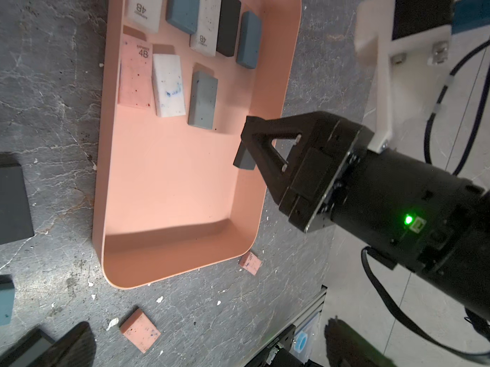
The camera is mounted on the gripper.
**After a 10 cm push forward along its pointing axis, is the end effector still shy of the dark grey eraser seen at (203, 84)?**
Yes.

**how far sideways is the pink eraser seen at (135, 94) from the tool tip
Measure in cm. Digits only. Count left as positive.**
+5.6

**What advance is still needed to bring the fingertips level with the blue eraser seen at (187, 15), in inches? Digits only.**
6.7

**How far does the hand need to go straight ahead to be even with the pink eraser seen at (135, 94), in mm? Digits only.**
129

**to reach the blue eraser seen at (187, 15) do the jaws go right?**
No.

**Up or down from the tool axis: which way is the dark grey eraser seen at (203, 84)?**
up

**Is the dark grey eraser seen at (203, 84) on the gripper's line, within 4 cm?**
No.

